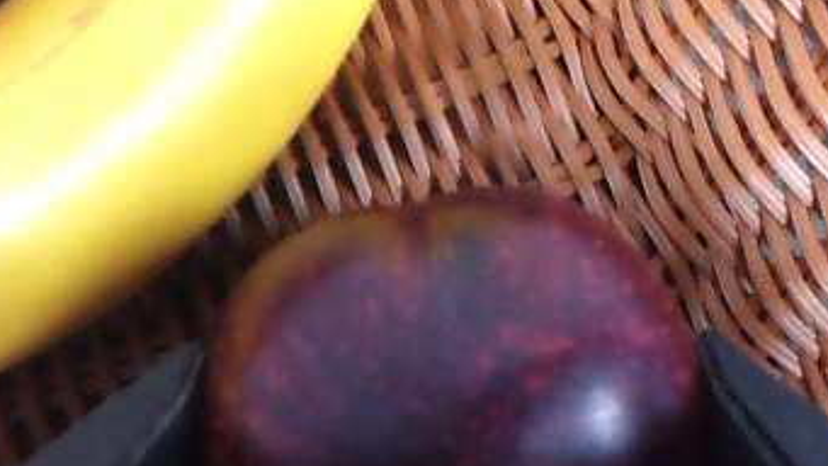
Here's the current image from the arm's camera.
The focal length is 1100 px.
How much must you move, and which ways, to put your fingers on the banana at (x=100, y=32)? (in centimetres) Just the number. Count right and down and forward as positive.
[-4.4, -3.2, +2.5]
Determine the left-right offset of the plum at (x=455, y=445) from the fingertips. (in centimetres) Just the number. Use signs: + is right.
-0.1
